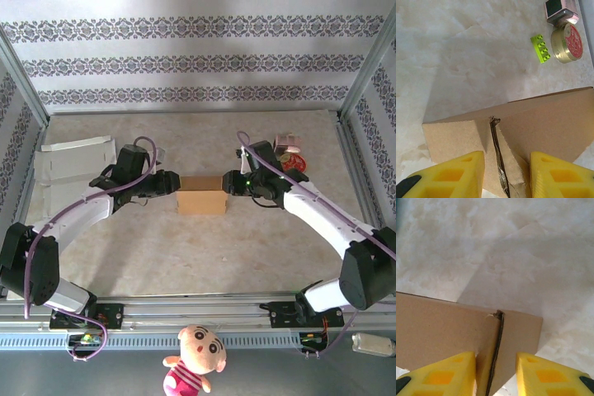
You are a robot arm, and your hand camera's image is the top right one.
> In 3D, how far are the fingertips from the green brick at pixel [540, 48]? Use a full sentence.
The gap from the gripper tips to the green brick at pixel [540, 48] is around 332 mm.
